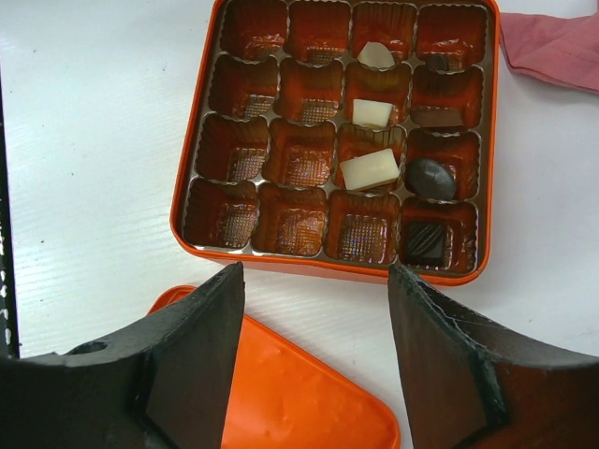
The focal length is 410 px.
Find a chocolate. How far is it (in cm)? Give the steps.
Position in the image: (430, 178)
Endpoints: (406, 176), (455, 181)
Size in the image = √((455 - 406)² + (181 - 176)²) = 49 px
Real size ≈ 3.1 cm
Depth = focal length × real size / size in the image = 410 × 3.1 / 49 = 25.9 cm
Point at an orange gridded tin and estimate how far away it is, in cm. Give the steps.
Position in the image: (267, 210)
Endpoints: (188, 129), (493, 143)
Size in the image = √((493 - 188)² + (143 - 129)²) = 305 px
Real size ≈ 18.4 cm
Depth = focal length × real size / size in the image = 410 × 18.4 / 305 = 24.7 cm
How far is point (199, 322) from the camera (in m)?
0.094
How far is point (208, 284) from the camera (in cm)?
11.9
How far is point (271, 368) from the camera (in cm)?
26.6
